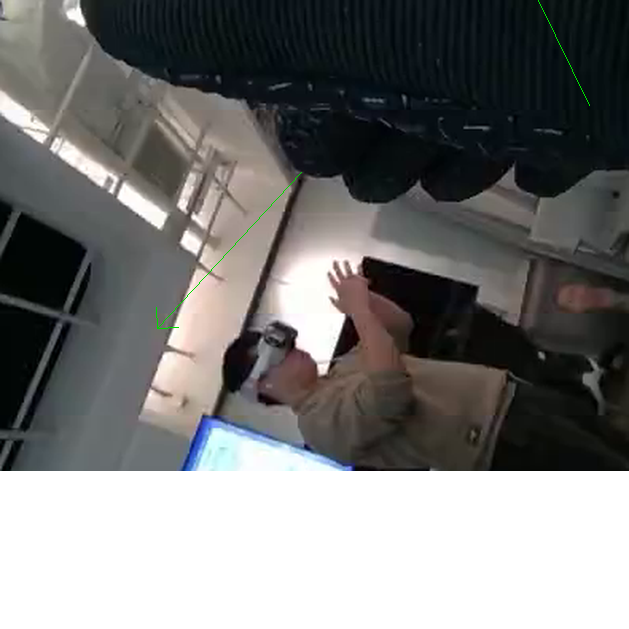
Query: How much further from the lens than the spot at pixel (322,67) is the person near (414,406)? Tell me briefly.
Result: About 134.1 centimetres further away.
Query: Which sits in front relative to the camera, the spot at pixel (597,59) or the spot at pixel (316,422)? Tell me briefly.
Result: The spot at pixel (597,59) is closer to the camera.
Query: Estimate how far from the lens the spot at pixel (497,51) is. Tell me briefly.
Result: About 7.4 centimetres.
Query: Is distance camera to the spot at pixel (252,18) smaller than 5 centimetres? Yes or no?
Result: no
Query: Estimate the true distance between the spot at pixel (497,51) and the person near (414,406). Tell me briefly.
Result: The distance is about 142.9 centimetres.
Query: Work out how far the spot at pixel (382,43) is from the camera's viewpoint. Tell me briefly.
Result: Close to 8.0 centimetres.
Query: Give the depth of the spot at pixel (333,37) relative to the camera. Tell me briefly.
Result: I'd estimate 8.3 centimetres.
